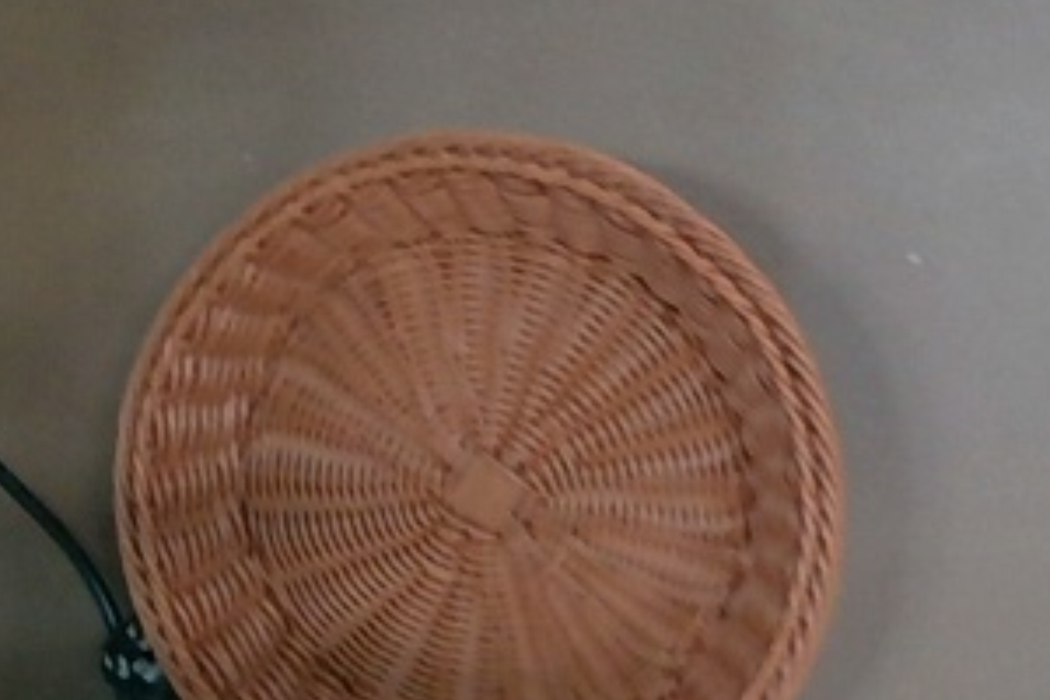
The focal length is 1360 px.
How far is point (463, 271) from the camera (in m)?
0.563
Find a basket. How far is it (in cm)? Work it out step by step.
Location: (484, 488)
Opposite edges: (120, 497), (841, 497)
Span in the image = 841 − 120 = 721 px
Physical span ≈ 28.7 cm
Depth = focal length × physical span ÷ span in the image = 1360 × 28.7 ÷ 721 = 54.1 cm
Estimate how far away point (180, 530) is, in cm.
56.1
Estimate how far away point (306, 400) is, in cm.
57.6
